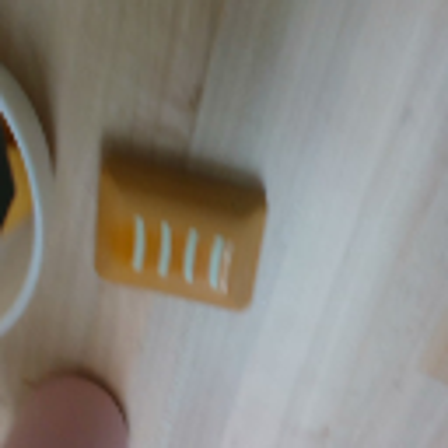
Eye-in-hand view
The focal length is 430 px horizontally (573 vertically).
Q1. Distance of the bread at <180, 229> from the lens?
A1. Maybe 22.6cm.

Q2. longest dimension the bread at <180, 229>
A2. 8.7cm end to end.

